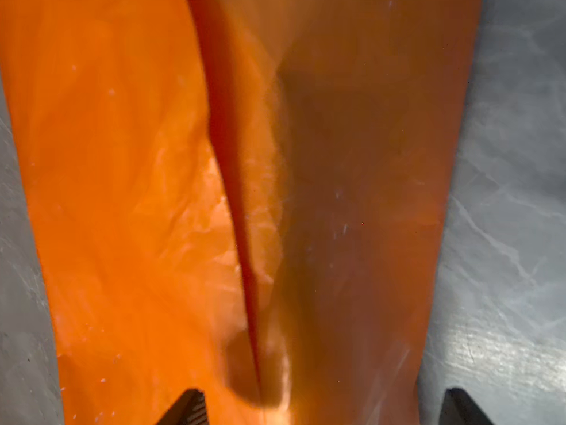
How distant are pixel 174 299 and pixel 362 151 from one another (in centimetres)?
6.2

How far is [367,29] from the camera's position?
3.39 inches

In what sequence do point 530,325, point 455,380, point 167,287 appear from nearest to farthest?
point 167,287
point 530,325
point 455,380

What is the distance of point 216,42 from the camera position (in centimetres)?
7.8

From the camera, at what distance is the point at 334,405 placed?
10.8cm

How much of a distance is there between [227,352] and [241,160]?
0.046m

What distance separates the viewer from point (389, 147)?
0.103 metres

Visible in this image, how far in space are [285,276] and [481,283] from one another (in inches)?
3.63

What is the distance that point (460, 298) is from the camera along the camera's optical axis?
0.487 ft

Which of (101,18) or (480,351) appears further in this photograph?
(480,351)

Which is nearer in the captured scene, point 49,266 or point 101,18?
point 101,18

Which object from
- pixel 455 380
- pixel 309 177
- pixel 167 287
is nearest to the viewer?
pixel 309 177

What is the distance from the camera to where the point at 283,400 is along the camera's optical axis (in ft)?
0.321

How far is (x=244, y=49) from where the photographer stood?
0.252ft

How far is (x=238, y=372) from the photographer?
0.100 m

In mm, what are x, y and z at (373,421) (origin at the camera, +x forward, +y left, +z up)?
(126, -30, -63)

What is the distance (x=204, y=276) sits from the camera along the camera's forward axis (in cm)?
9.7

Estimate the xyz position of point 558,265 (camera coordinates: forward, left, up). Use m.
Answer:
(0.124, -0.095, -0.017)

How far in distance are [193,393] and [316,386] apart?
30mm

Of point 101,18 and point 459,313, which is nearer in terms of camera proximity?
point 101,18

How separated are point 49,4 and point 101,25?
0.026 metres

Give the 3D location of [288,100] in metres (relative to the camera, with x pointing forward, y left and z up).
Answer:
(0.081, -0.002, 0.022)
